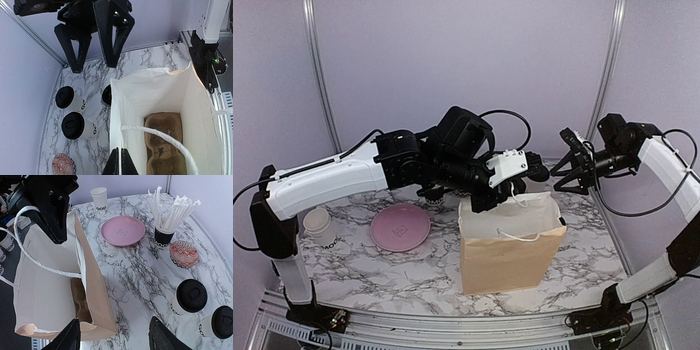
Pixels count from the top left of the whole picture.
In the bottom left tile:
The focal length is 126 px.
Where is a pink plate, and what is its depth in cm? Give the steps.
Position in the image: (122, 230)
Endpoints: (100, 231), (145, 231)
Apparent span = 145 − 100 = 45 px
Real span ≈ 20.0 cm
Depth = focal length × real span / apparent span = 126 × 20.0 / 45 = 56.0 cm
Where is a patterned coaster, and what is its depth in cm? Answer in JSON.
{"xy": [184, 253], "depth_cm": 44.6}
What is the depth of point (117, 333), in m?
0.329
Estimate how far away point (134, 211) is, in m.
0.656
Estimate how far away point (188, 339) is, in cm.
28.6
